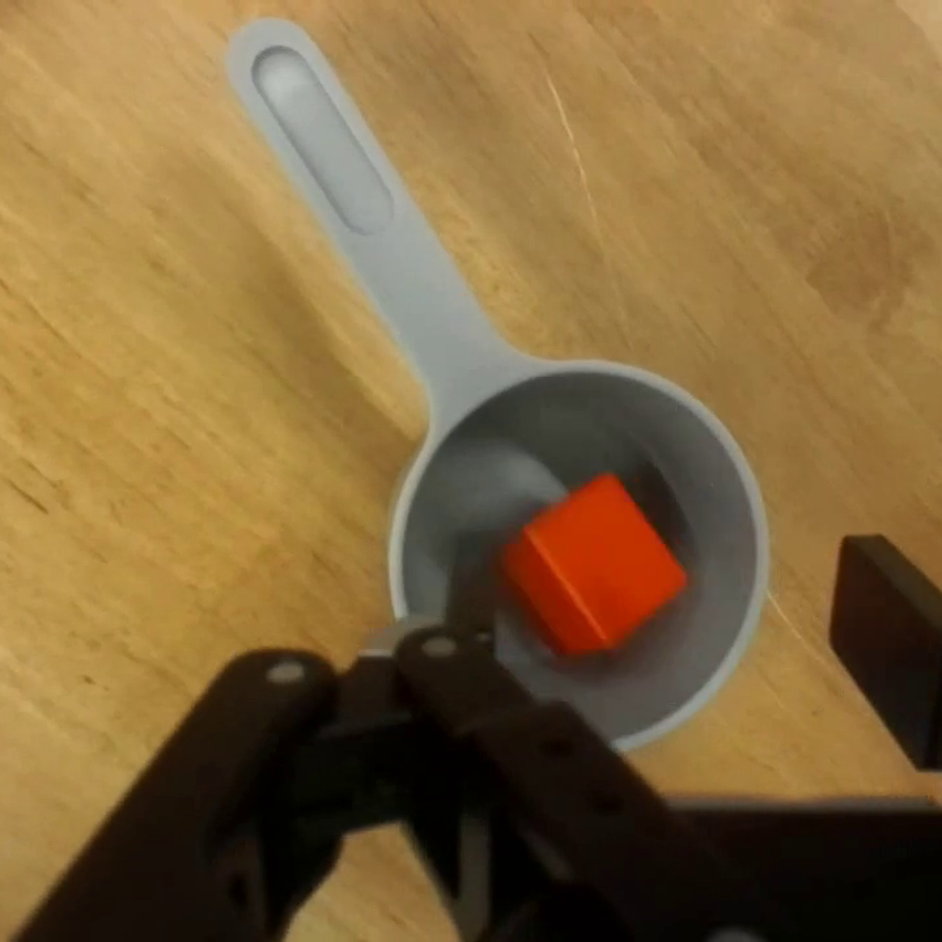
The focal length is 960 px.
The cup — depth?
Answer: 247 millimetres
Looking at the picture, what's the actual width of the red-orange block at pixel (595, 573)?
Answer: 38 millimetres
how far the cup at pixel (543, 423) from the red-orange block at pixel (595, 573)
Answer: 42 millimetres
